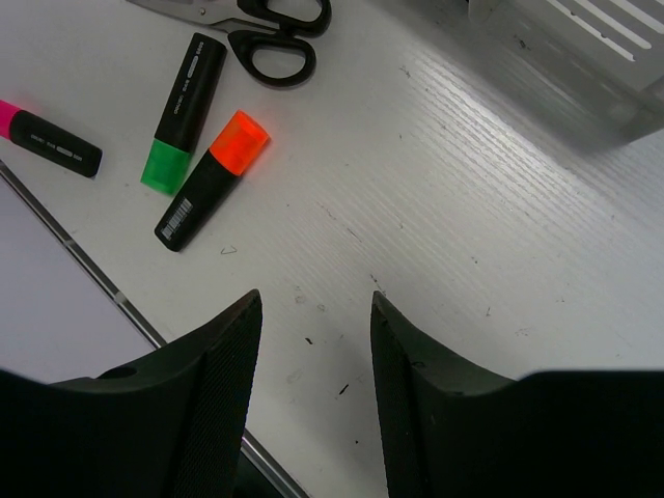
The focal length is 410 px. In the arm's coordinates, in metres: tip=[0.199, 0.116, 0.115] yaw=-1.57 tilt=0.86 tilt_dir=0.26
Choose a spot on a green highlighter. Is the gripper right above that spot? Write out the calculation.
Green highlighter: at (183, 118)
Spot straight below the gripper: (372, 271)
Offset right in the picture: about -0.123 m
Offset up in the picture: about 0.097 m
Picture right, in the arm's axes = (cos(yaw), sin(yaw)) = (cos(-1.57), sin(-1.57)) = (0.001, -1.000)
Picture up, in the arm's axes = (-sin(yaw), cos(yaw)) = (1.000, 0.001)
Move = offset right * picture right + offset up * picture up = -0.123 * (0.001, -1.000) + 0.097 * (1.000, 0.001) = (0.097, 0.123) m
New position = tip + move = (0.199, 0.116) + (0.097, 0.123) = (0.296, 0.239) m
Distance to move = sqrt(0.097^2 + 0.123^2) = 0.157 m
Lined up (within 0.02 m)? 0.157 >= 0.02, so no
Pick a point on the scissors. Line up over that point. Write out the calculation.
Scissors: at (224, 16)
Spot straight below the gripper: (372, 271)
Offset right in the picture: about -0.096 m
Offset up in the picture: about 0.161 m
Picture right, in the arm's axes = (cos(yaw), sin(yaw)) = (cos(-1.57), sin(-1.57)) = (0.001, -1.000)
Picture up, in the arm's axes = (-sin(yaw), cos(yaw)) = (1.000, 0.001)
Move = offset right * picture right + offset up * picture up = -0.096 * (0.001, -1.000) + 0.161 * (1.000, 0.001) = (0.161, 0.096) m
New position = tip + move = (0.199, 0.116) + (0.161, 0.096) = (0.360, 0.212) m
Distance to move = sqrt(0.161^2 + 0.096^2) = 0.187 m
Lined up before the move (within 0.02 m)? 0.187 >= 0.02, so no
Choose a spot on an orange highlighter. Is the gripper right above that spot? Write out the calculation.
Orange highlighter: at (243, 139)
Spot straight below the gripper: (372, 271)
Offset right in the picture: about -0.079 m
Offset up in the picture: about 0.081 m
Picture right, in the arm's axes = (cos(yaw), sin(yaw)) = (cos(-1.57), sin(-1.57)) = (0.001, -1.000)
Picture up, in the arm's axes = (-sin(yaw), cos(yaw)) = (1.000, 0.001)
Move = offset right * picture right + offset up * picture up = -0.079 * (0.001, -1.000) + 0.081 * (1.000, 0.001) = (0.081, 0.079) m
New position = tip + move = (0.199, 0.116) + (0.081, 0.079) = (0.280, 0.195) m
Distance to move = sqrt(0.081^2 + 0.079^2) = 0.113 m
Lined up (within 0.02 m)? 0.113 >= 0.02, so no
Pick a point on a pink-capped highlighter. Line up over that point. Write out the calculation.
Pink-capped highlighter: at (31, 132)
Spot straight below the gripper: (372, 271)
Offset right in the picture: about -0.256 m
Offset up in the picture: about 0.096 m
Picture right, in the arm's axes = (cos(yaw), sin(yaw)) = (cos(-1.57), sin(-1.57)) = (0.001, -1.000)
Picture up, in the arm's axes = (-sin(yaw), cos(yaw)) = (1.000, 0.001)
Move = offset right * picture right + offset up * picture up = -0.256 * (0.001, -1.000) + 0.096 * (1.000, 0.001) = (0.096, 0.256) m
New position = tip + move = (0.199, 0.116) + (0.096, 0.256) = (0.295, 0.372) m
Distance to move = sqrt(0.096^2 + 0.256^2) = 0.273 m
Lined up before the move (within 0.02 m)? 0.273 >= 0.02, so no
